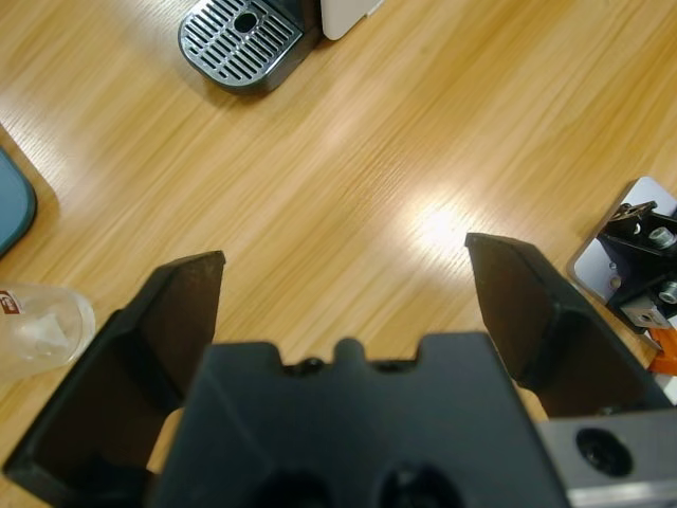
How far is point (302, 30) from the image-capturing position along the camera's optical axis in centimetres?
24.3

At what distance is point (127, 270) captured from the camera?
259mm

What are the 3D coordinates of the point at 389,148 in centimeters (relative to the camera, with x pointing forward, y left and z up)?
(26.7, -3.8, 10.7)

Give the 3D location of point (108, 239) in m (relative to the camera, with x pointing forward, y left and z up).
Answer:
(0.259, 0.197, 0.029)

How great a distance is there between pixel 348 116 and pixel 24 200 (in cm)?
27.7

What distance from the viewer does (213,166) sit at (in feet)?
0.866

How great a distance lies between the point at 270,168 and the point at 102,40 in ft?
0.622

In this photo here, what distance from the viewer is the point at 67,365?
0.251m

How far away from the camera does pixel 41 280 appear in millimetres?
257

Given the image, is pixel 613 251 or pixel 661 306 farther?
pixel 613 251

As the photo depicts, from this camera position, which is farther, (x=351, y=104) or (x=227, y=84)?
(x=351, y=104)

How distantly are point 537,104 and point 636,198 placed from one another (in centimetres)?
11.3

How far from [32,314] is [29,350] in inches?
0.92

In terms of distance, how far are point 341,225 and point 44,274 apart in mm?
250

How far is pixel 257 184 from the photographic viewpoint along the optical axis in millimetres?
264

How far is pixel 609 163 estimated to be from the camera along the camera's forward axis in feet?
0.882

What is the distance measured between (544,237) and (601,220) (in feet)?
0.172

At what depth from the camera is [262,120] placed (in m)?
0.267

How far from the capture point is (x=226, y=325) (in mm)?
258

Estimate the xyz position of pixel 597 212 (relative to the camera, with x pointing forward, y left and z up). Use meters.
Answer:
(0.266, -0.215, 0.053)
